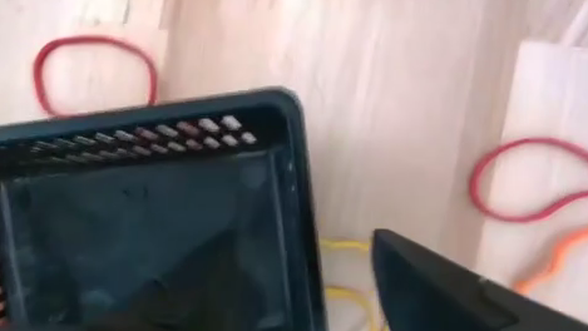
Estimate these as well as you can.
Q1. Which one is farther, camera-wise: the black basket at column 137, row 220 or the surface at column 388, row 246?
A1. black basket at column 137, row 220

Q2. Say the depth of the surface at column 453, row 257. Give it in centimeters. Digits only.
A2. 16

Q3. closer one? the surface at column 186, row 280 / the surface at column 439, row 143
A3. surface at column 186, row 280

